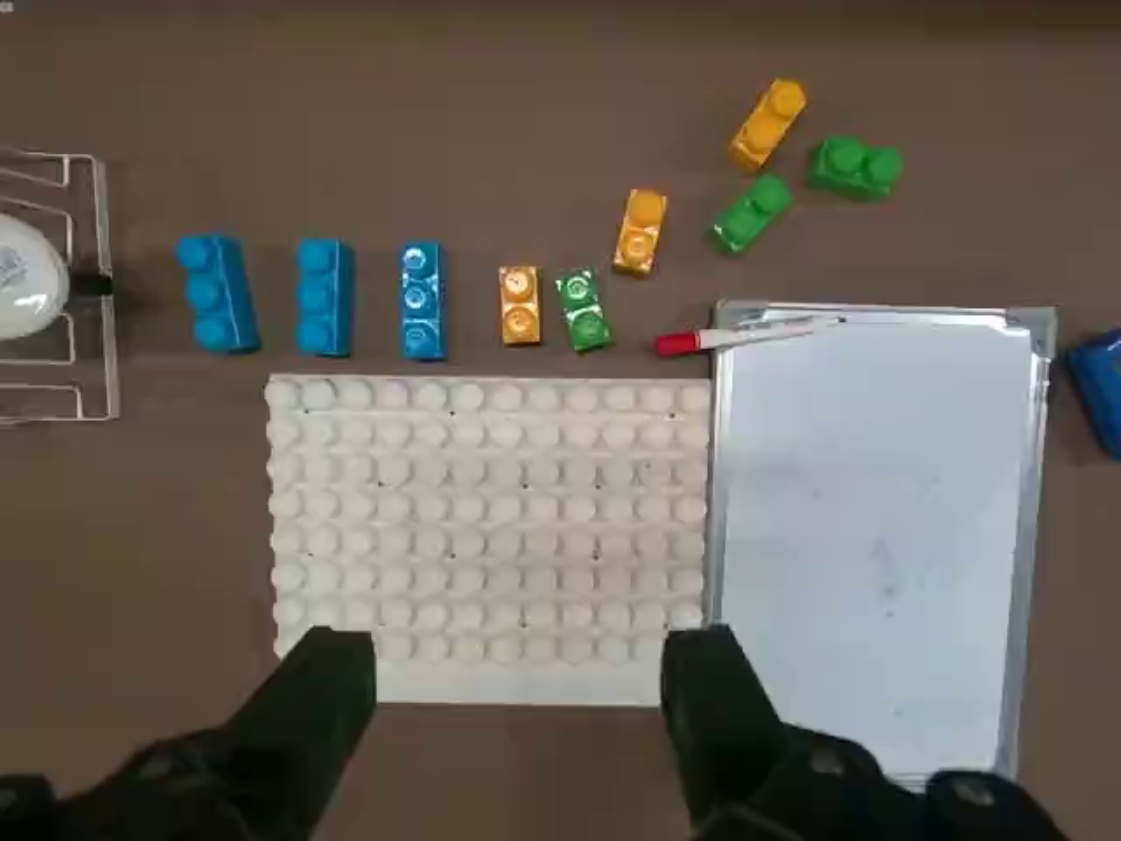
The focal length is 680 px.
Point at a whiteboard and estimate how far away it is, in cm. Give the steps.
Location: (867, 526)
Edge pixels: (706, 540), (1033, 549)
Size in pixels = √((1033 - 706)² + (549 - 540)²) = 327 px
Actual size ≈ 29.4 cm
Depth = focal length · actual size / size in pixels = 680 · 29.4 / 327 = 61.1 cm
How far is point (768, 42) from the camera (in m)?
0.57
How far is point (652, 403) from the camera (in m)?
0.57
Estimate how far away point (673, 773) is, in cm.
63.1
